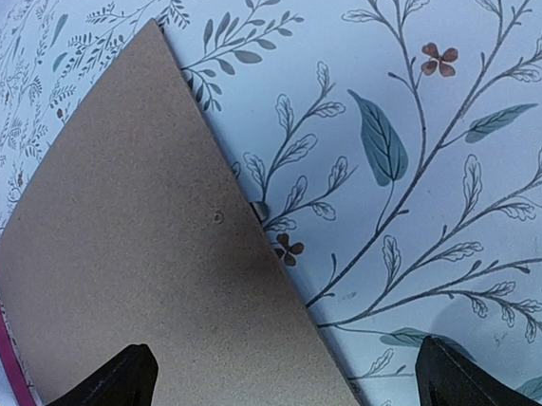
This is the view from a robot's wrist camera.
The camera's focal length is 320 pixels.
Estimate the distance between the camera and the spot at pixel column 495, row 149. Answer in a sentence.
The depth is 8.6 cm.
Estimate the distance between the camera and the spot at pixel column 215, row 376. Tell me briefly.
Estimated at 12.8 cm.
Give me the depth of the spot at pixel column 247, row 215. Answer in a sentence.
The depth is 12.0 cm.
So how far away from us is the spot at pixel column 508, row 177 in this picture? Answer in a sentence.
Its depth is about 8.4 cm.
